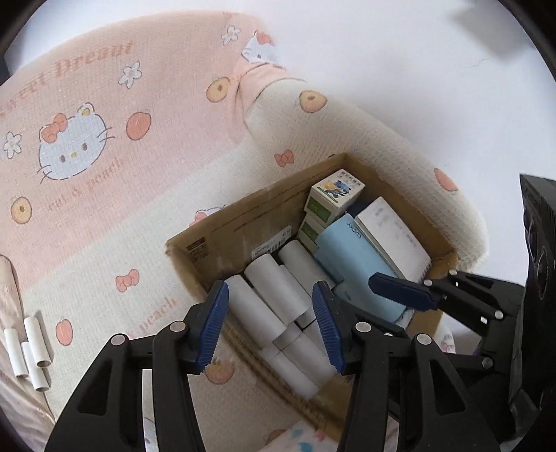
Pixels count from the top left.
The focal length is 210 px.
(1) Is pixel (298, 142) nearer the camera than pixel (364, 304), or is it the reverse?
Solution: Pixel (364, 304).
(2) Of pixel (349, 197) and pixel (317, 248), which lies nearer to the camera?
Solution: Pixel (349, 197).
(3) Is pixel (246, 396) more distant from the camera than 10 cm? (yes/no)
Solution: Yes.
(4) Distance between pixel (317, 248) and pixel (246, 396) please
Solution: 26.3 cm.
(5) Would you say pixel (106, 285) or pixel (208, 133) is farther from the camera?
Solution: Pixel (208, 133).
(6) I'm wondering how far pixel (298, 142) is from pixel (364, 304).
Solution: 32.4 cm.
